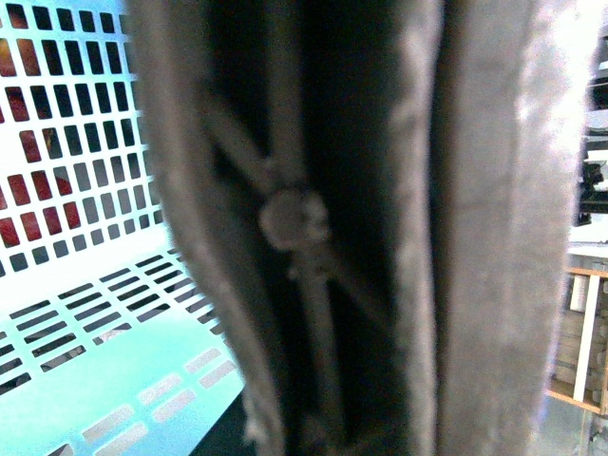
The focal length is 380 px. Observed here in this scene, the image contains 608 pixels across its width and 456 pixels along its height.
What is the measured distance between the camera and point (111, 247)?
0.29 metres

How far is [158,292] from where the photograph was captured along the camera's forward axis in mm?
268

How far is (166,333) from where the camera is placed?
24.4cm

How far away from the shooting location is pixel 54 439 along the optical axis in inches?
7.27

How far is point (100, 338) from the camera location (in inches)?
9.41

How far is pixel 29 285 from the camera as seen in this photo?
0.26m

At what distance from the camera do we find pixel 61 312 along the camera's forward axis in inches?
9.96

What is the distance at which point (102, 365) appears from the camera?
0.22 metres

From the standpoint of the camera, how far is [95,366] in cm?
22.2
